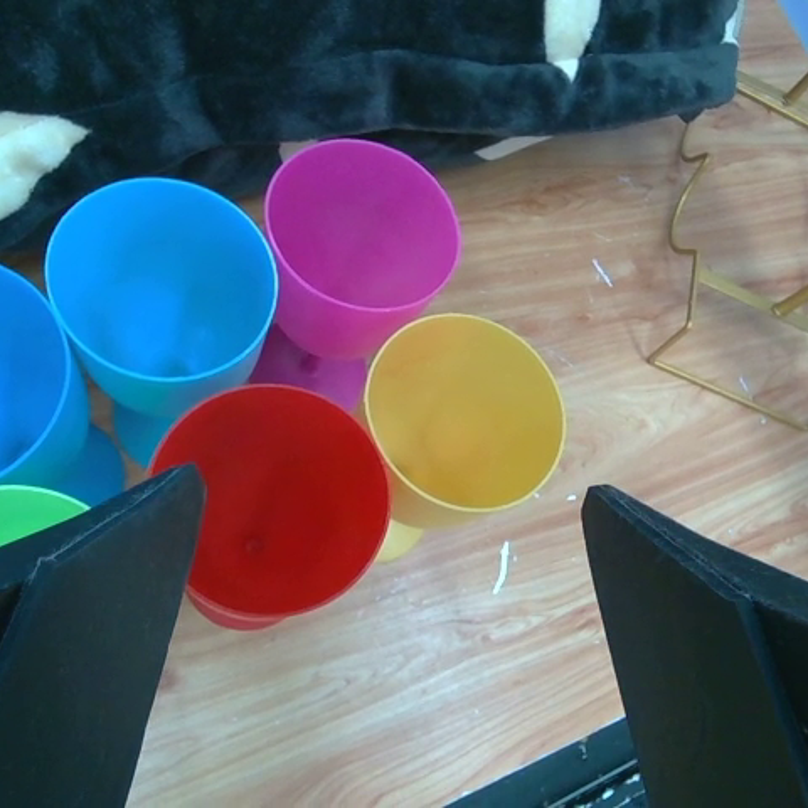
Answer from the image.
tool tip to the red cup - 148 mm.
